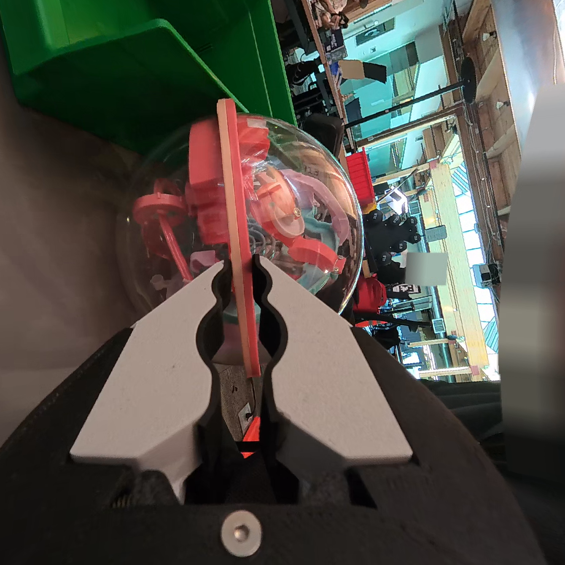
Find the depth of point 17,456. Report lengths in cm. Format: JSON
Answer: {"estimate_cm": 5.6}
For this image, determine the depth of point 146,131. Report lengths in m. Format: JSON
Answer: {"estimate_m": 0.232}
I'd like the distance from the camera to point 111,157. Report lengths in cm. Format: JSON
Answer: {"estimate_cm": 23.9}
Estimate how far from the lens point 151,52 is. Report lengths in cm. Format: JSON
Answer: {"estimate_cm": 15.6}
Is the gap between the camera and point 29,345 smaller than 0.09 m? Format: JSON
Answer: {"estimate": false}
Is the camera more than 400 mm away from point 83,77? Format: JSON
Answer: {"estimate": false}
